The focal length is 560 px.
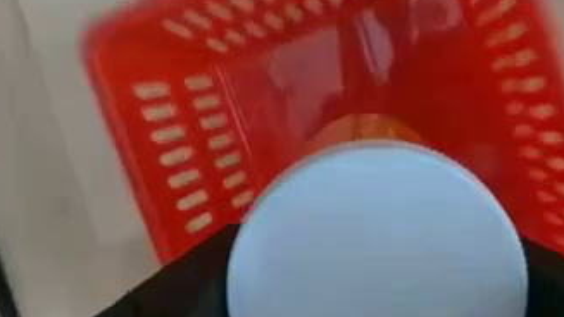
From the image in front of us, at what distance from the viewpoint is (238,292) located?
3.27 inches

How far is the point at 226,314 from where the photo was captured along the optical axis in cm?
8.6

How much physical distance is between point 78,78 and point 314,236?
0.168 meters

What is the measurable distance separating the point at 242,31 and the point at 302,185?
0.103 m

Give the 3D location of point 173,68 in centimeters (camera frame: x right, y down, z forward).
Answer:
(-3.3, -2.8, 17.2)

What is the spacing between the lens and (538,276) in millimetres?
80

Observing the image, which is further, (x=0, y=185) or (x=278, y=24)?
(x=0, y=185)

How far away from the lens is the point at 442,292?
79 mm

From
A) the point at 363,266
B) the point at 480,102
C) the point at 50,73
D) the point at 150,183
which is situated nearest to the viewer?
the point at 363,266

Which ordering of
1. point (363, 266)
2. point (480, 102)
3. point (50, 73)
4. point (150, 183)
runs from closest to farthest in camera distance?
point (363, 266) < point (150, 183) < point (480, 102) < point (50, 73)

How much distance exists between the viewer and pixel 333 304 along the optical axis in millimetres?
81

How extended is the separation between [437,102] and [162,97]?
0.086 metres

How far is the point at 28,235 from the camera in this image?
23.8 cm

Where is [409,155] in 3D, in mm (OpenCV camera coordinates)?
(18, 0, 76)

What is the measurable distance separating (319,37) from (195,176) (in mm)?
62

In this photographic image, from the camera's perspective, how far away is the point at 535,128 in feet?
0.496

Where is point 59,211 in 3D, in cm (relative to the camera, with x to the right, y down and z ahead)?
(-9.0, 2.1, 23.1)

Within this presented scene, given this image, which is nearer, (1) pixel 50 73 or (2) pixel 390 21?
(2) pixel 390 21

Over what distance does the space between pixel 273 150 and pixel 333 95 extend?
0.028m

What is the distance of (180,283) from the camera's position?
8.0 centimetres

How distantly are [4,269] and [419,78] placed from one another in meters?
0.190

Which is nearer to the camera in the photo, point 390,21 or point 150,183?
point 150,183

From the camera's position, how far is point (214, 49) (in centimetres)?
17.8
